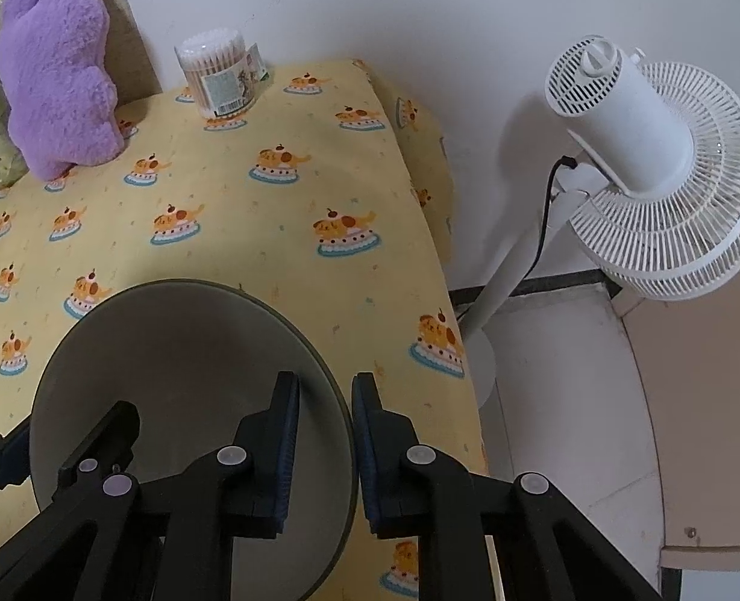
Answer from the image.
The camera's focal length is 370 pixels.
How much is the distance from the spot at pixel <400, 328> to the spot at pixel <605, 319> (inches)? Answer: 42.8 inches
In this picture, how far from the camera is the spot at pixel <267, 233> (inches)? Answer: 8.7 inches
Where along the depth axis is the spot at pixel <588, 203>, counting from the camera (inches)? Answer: 14.6 inches
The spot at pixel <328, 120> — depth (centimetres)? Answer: 27.1 centimetres
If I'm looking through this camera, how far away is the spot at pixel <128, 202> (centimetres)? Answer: 23.5 centimetres
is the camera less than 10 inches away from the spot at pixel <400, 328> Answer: yes
